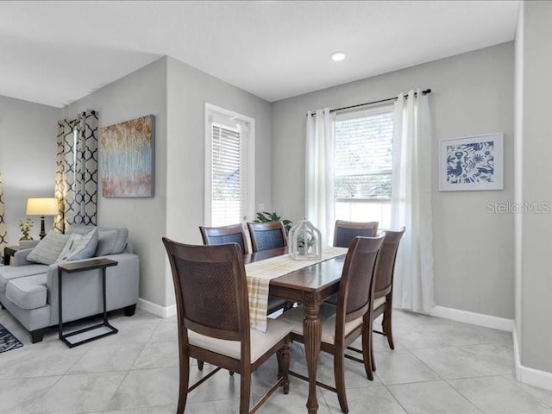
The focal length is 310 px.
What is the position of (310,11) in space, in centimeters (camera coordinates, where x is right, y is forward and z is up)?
(26, 240, 151)

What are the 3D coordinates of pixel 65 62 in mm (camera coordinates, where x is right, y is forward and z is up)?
(-2244, 3289, 1537)

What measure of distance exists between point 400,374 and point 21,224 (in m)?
5.23

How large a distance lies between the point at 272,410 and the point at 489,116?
3103 mm

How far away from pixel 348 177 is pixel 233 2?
2.30 metres

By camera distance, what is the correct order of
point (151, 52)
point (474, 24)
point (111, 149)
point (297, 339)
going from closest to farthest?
point (297, 339) → point (474, 24) → point (151, 52) → point (111, 149)

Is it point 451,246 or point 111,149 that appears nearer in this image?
point 451,246

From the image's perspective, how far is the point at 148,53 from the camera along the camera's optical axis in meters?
3.07

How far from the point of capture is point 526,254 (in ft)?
6.58

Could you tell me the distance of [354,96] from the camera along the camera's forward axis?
378 cm

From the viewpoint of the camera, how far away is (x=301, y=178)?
14.1ft

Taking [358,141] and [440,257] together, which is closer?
[440,257]

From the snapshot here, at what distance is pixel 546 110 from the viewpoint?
1935 millimetres

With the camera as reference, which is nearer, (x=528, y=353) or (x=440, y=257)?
(x=528, y=353)

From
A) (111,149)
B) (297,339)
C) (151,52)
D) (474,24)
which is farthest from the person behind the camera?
(111,149)

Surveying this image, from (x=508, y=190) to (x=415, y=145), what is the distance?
924mm

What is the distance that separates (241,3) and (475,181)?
2.61 metres

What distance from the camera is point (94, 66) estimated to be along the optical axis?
133 inches

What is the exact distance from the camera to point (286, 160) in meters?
4.43

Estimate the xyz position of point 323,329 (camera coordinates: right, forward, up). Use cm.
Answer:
(27, 181, -71)

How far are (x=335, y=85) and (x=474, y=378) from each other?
3309 millimetres

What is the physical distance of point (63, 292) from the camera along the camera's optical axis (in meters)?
2.70

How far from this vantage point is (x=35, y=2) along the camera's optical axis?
2.28 metres
